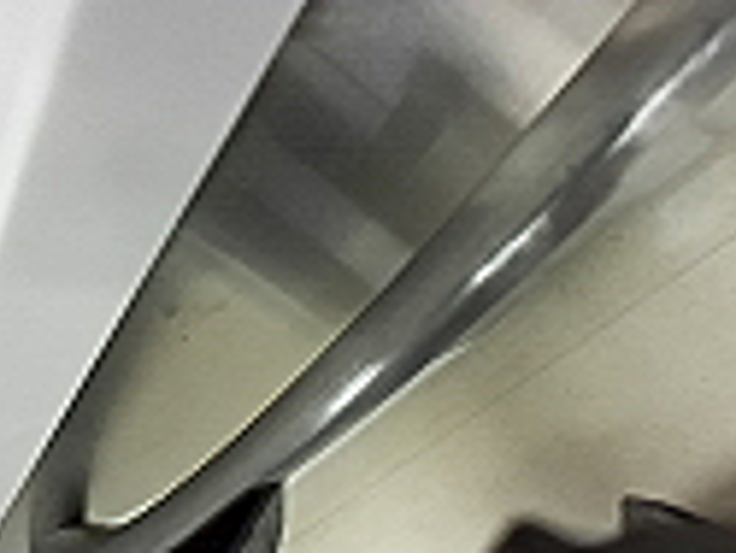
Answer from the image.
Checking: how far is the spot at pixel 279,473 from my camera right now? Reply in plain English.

The z-distance from the camera to the spot at pixel 279,473 is 17 cm.

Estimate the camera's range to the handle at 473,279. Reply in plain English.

From the viewpoint of this photo, the handle at 473,279 is 14 cm away.

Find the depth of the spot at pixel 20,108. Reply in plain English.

From the viewpoint of this photo, the spot at pixel 20,108 is 9 cm away.

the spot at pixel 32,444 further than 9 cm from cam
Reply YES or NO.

YES.

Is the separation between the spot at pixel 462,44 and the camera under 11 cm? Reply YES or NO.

NO.

